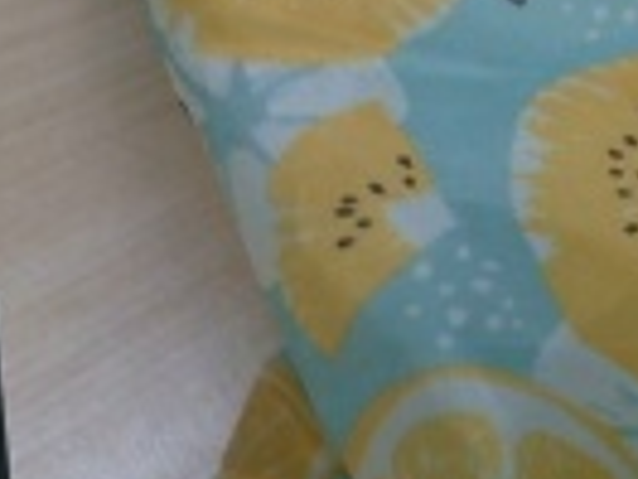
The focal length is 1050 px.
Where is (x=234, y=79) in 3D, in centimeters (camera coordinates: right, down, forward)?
(-1.0, -1.9, 12.8)

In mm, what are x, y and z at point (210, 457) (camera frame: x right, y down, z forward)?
(-17, 35, 166)

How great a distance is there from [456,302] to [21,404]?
88 millimetres

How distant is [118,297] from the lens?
17.5 centimetres

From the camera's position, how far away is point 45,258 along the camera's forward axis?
0.580 ft

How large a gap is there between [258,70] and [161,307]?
0.194 feet

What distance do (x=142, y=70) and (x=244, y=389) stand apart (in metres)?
0.062

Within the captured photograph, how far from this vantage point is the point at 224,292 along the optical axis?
0.176 meters

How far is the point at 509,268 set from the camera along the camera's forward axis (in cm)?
11.3

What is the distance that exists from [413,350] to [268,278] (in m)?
0.016

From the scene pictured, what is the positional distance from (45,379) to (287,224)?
0.076 meters

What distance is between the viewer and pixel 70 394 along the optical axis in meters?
0.169

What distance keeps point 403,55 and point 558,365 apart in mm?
40

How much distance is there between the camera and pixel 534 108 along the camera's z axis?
112mm

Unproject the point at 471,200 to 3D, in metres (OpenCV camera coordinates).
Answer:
(0.017, -0.004, 0.118)

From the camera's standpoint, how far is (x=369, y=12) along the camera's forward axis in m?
0.135

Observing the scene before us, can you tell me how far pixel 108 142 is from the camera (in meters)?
0.185

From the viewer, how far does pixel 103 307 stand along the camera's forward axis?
0.174 meters
